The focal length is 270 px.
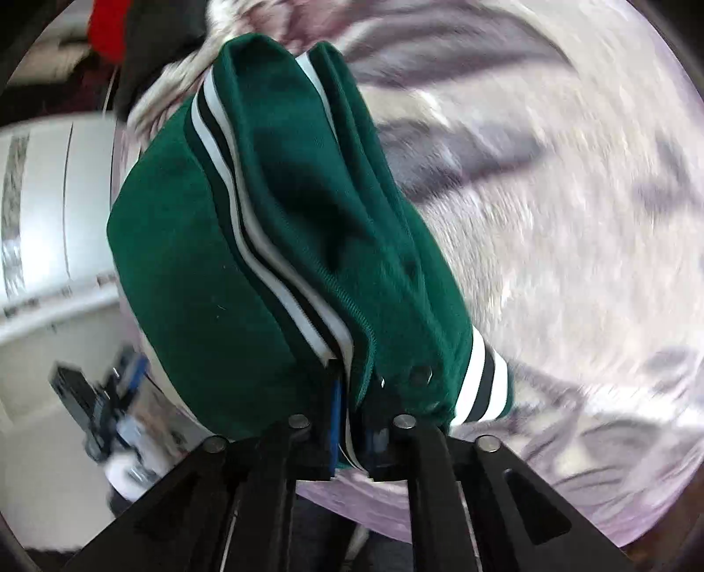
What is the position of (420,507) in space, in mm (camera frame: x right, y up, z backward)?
(15, -44, -44)

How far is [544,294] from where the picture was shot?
0.15 metres

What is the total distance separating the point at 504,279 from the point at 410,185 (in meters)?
0.09

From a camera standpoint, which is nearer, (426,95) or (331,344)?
(331,344)

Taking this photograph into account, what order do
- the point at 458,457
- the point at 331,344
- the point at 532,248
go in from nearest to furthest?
the point at 458,457, the point at 331,344, the point at 532,248

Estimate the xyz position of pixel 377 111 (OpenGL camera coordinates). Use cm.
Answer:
(2.2, 14.7, -17.2)

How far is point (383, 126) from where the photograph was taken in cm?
17.4

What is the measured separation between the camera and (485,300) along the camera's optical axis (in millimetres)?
171

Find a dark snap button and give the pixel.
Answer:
[419,374]

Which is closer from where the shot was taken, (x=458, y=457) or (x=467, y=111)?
(x=458, y=457)

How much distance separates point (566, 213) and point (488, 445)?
159 millimetres

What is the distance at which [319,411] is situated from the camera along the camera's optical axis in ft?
0.26

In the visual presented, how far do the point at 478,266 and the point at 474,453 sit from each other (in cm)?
13.6

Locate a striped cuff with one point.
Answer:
(484, 383)

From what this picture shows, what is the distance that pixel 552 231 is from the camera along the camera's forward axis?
5.44 inches

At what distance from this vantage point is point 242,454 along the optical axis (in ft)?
0.22

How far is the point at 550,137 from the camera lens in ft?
0.39

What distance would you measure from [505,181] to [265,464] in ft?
0.64

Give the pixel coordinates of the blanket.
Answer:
(549,263)

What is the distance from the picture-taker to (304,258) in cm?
10.0
